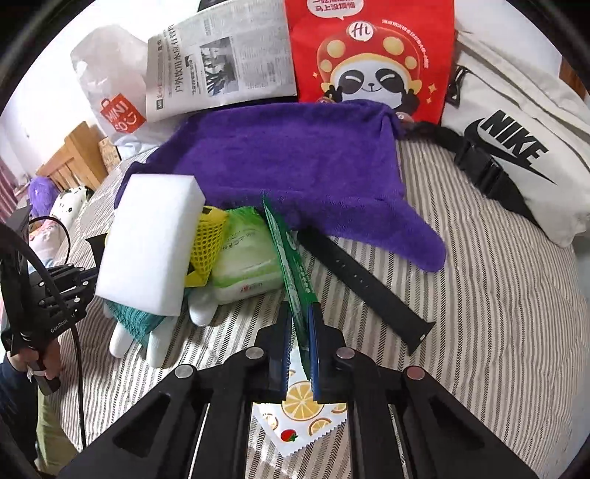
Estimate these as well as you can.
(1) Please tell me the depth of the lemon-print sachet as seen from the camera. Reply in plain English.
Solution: The lemon-print sachet appears at a camera distance of 12.2 centimetres.
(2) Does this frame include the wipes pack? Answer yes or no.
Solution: yes
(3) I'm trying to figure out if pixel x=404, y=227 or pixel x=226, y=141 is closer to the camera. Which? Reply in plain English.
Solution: In the depth comparison of pixel x=404, y=227 and pixel x=226, y=141, the closer one is pixel x=404, y=227.
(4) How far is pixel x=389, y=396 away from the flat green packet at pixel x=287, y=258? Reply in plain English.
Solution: The real-world distance between pixel x=389, y=396 and the flat green packet at pixel x=287, y=258 is approximately 9.9 centimetres.
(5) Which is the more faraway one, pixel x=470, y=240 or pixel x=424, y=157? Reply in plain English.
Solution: Between pixel x=470, y=240 and pixel x=424, y=157, the greater distance from the camera belongs to pixel x=424, y=157.
